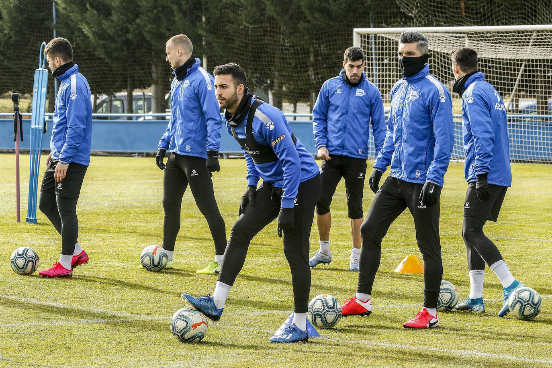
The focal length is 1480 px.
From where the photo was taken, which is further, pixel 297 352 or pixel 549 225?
pixel 549 225

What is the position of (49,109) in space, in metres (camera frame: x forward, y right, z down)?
(61.09, -9.35, -3.06)

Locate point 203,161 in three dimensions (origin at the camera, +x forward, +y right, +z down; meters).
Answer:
(14.62, -0.71, -0.22)

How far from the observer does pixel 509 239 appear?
19.2 meters

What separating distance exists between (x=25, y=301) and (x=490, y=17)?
35.5 meters

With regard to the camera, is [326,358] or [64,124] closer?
[326,358]

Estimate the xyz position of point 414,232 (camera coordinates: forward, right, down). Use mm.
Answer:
(20734, 1931, 672)

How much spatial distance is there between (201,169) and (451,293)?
3.54 meters

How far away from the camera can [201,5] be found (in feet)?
179

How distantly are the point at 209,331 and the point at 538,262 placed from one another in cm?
635

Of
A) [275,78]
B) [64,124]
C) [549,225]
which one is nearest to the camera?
[64,124]

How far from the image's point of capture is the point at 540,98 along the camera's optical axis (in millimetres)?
45375

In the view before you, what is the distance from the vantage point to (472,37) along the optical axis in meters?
39.1

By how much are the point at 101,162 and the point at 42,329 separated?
117 feet

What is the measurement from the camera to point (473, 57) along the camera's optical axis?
1180 cm

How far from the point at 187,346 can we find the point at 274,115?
1.64 meters

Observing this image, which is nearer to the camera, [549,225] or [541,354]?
[541,354]

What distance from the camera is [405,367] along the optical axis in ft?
29.3

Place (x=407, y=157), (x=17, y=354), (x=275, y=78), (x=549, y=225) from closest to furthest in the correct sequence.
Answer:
(x=17, y=354)
(x=407, y=157)
(x=549, y=225)
(x=275, y=78)

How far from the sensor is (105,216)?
22891 mm

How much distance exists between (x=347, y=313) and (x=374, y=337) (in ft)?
3.80

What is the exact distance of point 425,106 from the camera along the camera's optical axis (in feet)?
35.5

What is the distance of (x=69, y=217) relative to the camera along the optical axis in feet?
46.3
